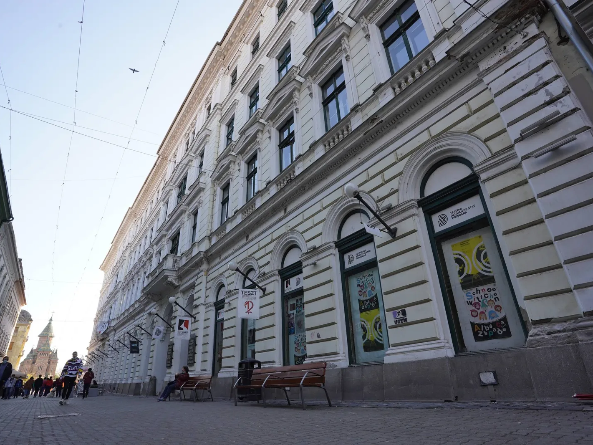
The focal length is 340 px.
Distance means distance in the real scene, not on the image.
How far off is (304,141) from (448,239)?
6792 millimetres

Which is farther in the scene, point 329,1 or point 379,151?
point 329,1

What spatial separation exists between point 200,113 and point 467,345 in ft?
83.1

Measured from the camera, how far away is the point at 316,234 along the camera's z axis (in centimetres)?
1065

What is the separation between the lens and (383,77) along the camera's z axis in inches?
386

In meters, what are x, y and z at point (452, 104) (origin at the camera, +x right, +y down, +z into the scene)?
(3.52, -2.68, 7.72)

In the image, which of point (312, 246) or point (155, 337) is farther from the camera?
point (155, 337)

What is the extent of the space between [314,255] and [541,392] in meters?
6.42

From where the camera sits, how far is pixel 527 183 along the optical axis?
6011mm

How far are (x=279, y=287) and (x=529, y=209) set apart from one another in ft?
26.7

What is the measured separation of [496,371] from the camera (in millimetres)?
5615

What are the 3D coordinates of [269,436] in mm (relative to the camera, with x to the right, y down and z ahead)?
(-309, 2423, 3888)

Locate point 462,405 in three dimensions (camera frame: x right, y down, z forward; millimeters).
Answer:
(2600, 2879, 5348)

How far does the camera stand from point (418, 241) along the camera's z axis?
297 inches

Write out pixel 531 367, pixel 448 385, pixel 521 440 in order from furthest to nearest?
pixel 448 385, pixel 531 367, pixel 521 440

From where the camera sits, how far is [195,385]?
12.3 meters

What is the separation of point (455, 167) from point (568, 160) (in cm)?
227

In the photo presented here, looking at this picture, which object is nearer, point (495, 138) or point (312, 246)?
point (495, 138)

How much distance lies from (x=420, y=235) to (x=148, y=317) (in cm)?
2302

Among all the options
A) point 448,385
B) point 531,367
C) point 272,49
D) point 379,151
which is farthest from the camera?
point 272,49

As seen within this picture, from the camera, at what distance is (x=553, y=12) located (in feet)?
19.4

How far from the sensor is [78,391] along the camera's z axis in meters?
26.9

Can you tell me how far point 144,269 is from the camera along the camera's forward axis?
3087cm
